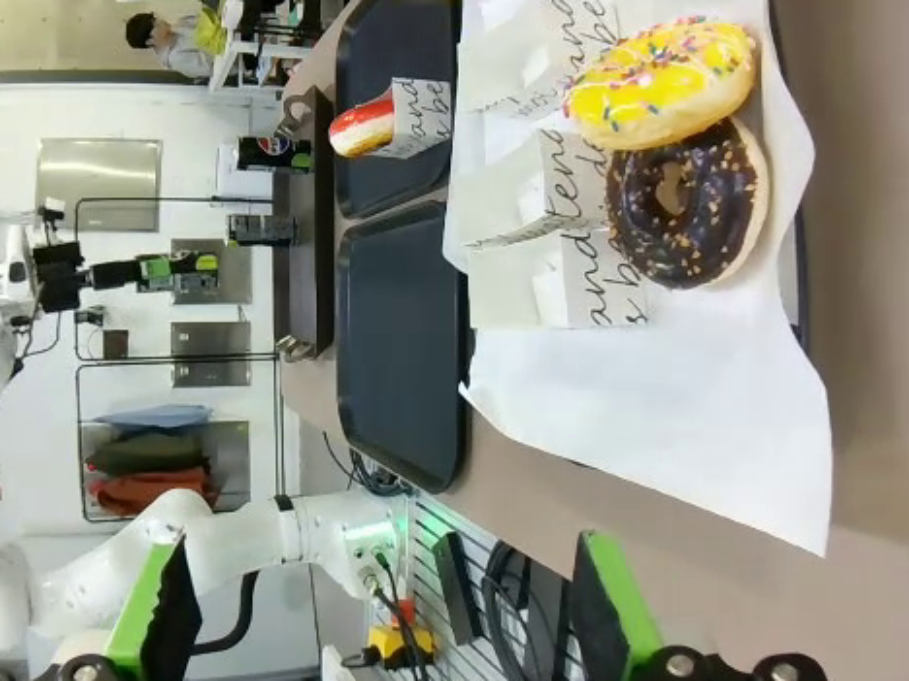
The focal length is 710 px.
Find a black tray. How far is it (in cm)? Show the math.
Pixel: (403, 328)
Edges: (400, 211), (404, 478)
Span in the image = sqrt((404 - 400)^2 + (478 - 211)^2) = 267 px
Real span ≈ 26.3 cm
Distance = focal length * real span / span in the image = 710 * 26.3 / 267 = 69.9 cm
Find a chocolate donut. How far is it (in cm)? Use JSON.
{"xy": [686, 231], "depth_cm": 28.3}
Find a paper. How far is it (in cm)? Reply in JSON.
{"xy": [700, 402], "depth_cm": 31.1}
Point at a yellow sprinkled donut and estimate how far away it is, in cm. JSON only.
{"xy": [678, 76], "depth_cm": 24.2}
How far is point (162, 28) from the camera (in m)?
2.986
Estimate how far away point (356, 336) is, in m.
0.811
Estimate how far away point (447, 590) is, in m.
0.898
